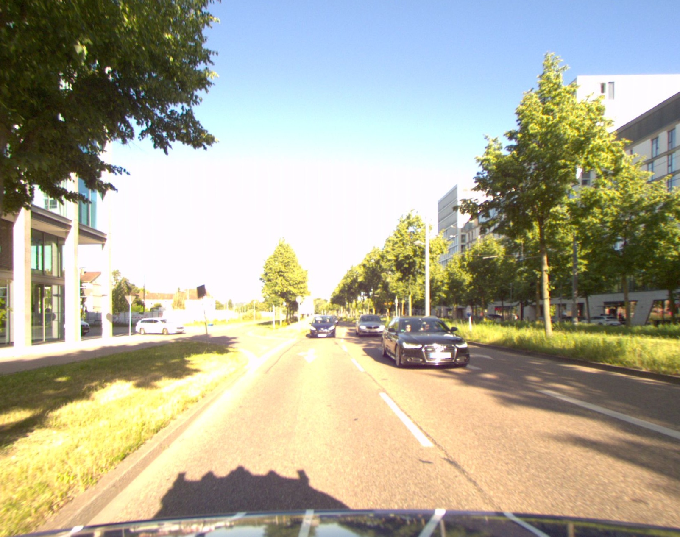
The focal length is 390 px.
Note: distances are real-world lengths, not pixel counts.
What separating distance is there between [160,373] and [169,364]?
1.81 metres

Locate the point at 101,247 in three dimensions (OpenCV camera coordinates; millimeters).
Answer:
(-17021, -1458, 26497)

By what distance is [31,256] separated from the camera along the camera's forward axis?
18874 millimetres

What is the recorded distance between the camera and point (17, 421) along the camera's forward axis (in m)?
5.35

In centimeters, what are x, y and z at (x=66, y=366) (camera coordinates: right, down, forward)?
(-947, 336, 1226)

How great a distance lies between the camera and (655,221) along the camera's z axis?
79.1 feet

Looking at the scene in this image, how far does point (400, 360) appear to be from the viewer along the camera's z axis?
10.9 meters

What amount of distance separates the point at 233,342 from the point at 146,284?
52425 mm

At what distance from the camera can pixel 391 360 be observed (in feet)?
38.7

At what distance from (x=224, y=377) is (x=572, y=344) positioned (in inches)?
503

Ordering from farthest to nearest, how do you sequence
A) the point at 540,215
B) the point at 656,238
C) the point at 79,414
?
the point at 656,238 → the point at 540,215 → the point at 79,414

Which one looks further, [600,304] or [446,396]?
[600,304]

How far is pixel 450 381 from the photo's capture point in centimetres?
956

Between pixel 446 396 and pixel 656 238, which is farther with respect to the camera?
pixel 656 238

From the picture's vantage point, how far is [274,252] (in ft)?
145

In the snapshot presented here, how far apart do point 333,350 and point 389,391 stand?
9.82 m

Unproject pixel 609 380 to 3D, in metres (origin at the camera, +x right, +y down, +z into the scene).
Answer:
(6.53, 2.78, 9.70)

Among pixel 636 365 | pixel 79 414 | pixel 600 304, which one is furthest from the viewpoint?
pixel 600 304

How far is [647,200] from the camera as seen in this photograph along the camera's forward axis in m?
25.0

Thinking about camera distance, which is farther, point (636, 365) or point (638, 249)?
point (638, 249)

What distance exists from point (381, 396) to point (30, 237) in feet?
67.5

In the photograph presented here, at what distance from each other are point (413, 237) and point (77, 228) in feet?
87.1

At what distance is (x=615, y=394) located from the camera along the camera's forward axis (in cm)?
815
